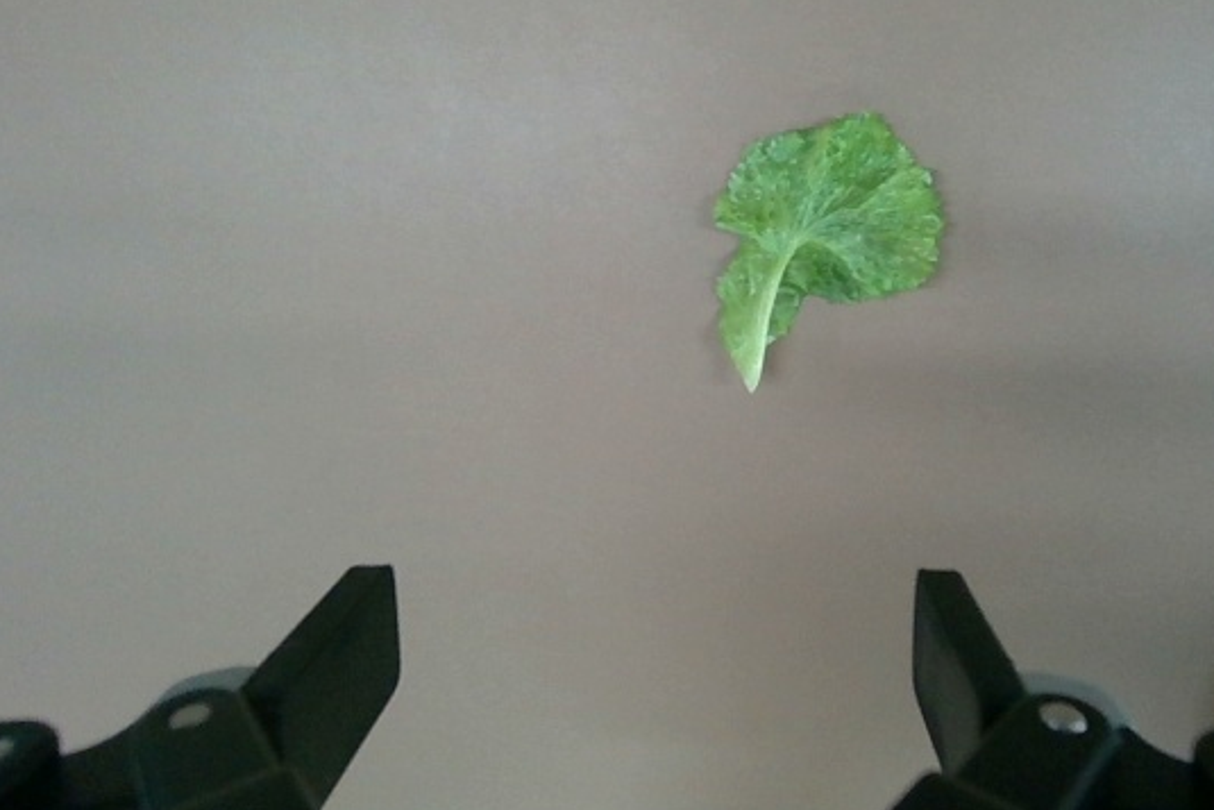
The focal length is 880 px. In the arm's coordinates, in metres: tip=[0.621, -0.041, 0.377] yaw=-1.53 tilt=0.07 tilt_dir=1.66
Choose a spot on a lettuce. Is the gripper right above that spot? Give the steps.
Lettuce: at (829, 218)
Where the gripper would land: (735, 335)
Offset right in the image ~ 0.056 m
Offset up in the image ~ 0.069 m
Image right, in the arm's axes = (cos(yaw), sin(yaw)) = (cos(-1.53), sin(-1.53)) = (0.041, -0.999)
Image up, in the arm's axes = (-sin(yaw), cos(yaw)) = (0.999, 0.041)
Move = offset right * image right + offset up * image up = 0.056 * (0.041, -0.999) + 0.069 * (0.999, 0.041) = (0.071, -0.053) m
Goal = tip + move = (0.621, -0.041) + (0.071, -0.053) = (0.692, -0.094) m
Distance to move = sqrt(0.071**2 + (-0.053)**2) = 0.089 m
Lined up (within 0.02 m)? 0.089 >= 0.02, so no
